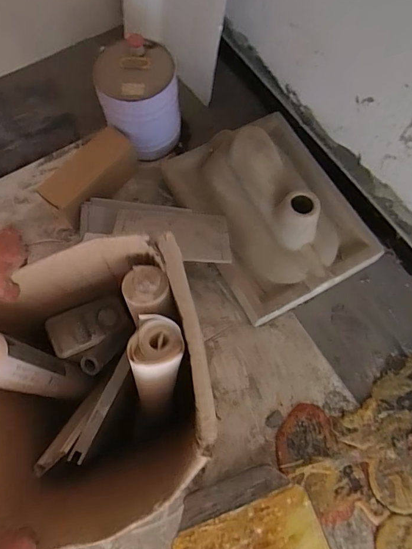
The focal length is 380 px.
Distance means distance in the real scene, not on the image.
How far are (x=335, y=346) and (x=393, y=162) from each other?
49.5 cm

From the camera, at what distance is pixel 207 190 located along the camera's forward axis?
1.069 meters

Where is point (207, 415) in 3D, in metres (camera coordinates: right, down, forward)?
(0.001, 0.172, 0.463)

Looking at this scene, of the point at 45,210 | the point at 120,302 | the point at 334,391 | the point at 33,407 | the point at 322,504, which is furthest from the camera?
the point at 45,210

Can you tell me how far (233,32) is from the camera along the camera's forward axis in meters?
1.231

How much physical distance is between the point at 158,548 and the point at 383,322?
31.14 inches

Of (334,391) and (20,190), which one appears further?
(20,190)

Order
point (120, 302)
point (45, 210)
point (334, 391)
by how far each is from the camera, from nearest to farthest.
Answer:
point (120, 302), point (334, 391), point (45, 210)

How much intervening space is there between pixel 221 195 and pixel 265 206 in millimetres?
133

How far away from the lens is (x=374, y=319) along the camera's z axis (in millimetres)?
1048

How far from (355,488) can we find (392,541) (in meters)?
0.125

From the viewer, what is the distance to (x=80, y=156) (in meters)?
1.213

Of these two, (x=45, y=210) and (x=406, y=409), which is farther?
(x=45, y=210)

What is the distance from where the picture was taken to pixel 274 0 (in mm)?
1088

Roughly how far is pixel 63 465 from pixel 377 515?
716mm

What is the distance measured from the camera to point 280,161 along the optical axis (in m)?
0.979

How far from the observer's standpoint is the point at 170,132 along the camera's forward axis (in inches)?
45.41

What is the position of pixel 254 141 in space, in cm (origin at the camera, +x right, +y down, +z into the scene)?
(12.4, -33.9, 97.9)

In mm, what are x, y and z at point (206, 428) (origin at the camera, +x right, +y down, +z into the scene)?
(0, 186, 458)

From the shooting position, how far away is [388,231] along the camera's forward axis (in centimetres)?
106.8

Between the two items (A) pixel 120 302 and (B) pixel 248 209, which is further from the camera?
(B) pixel 248 209

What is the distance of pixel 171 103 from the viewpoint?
1052 mm

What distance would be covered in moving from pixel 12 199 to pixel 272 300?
2.751ft
